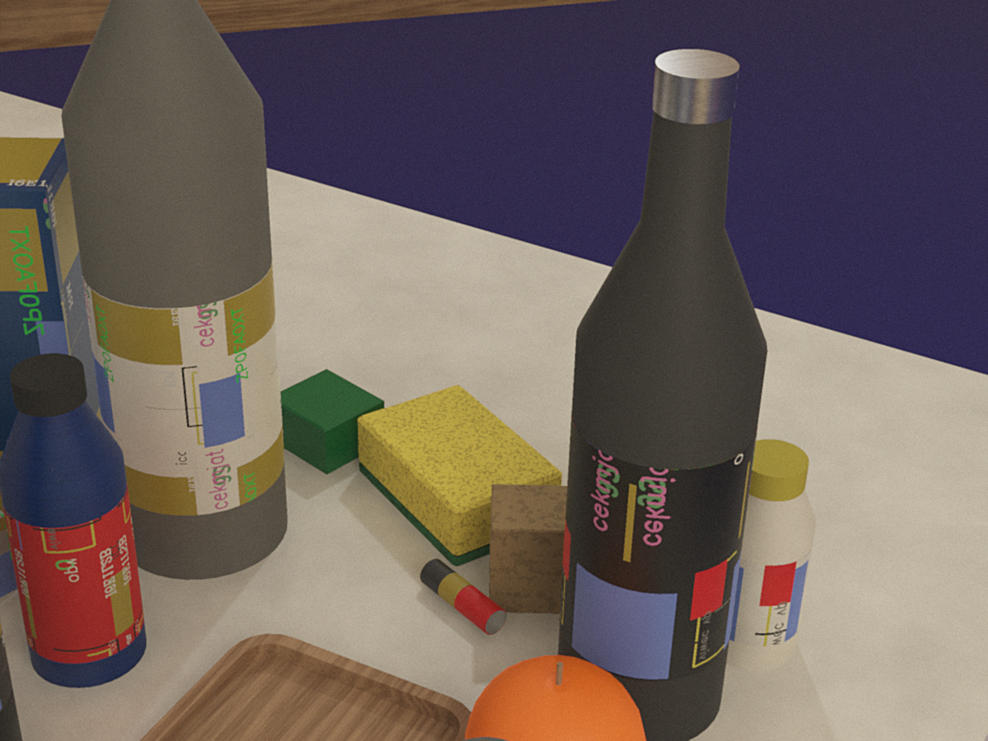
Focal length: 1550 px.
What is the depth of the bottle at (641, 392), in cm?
60.5
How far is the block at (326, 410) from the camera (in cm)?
89.6
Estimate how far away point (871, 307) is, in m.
2.38
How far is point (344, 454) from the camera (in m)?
0.85
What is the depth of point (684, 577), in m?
0.63
